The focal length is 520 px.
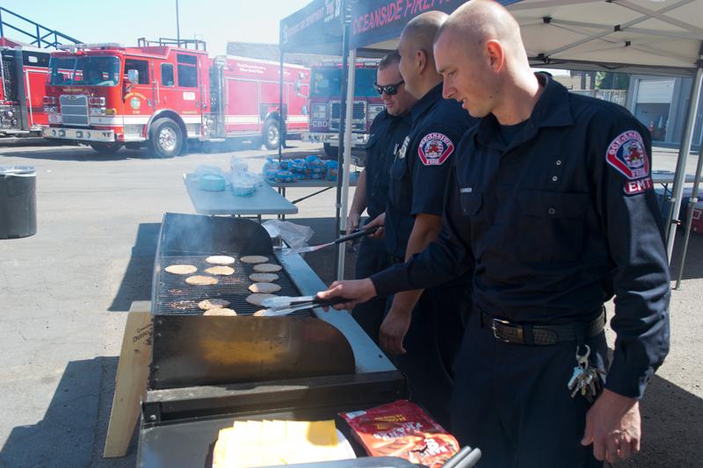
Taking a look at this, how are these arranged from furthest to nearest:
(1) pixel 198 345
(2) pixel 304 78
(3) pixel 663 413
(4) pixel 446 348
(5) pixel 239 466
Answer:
(2) pixel 304 78
(3) pixel 663 413
(4) pixel 446 348
(1) pixel 198 345
(5) pixel 239 466

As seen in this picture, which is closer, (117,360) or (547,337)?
(547,337)

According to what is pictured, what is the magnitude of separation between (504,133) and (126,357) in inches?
85.1

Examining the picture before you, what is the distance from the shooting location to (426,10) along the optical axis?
128 inches

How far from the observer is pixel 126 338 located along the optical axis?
269 centimetres

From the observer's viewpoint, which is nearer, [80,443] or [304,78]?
[80,443]

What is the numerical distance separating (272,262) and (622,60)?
5281mm

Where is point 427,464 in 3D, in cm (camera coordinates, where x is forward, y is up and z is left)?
(132, -58, -19)

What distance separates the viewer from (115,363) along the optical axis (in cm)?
370

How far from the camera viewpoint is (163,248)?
302cm

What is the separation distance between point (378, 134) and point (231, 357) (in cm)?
191

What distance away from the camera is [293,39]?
21.6ft

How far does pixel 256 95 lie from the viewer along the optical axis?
17953mm

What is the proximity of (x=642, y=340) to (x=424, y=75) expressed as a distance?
153cm

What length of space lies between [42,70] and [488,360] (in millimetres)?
17620

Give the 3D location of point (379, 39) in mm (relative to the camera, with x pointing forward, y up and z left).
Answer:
(4012, 1494, -213)

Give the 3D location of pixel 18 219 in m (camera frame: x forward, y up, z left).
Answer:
(6.58, 0.19, 4.20)

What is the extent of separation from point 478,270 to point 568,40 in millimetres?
4867

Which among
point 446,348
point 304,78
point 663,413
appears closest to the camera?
point 446,348

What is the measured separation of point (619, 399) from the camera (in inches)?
50.4

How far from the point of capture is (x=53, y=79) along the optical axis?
46.9 ft

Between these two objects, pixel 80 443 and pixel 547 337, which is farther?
pixel 80 443

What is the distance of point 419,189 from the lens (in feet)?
7.10
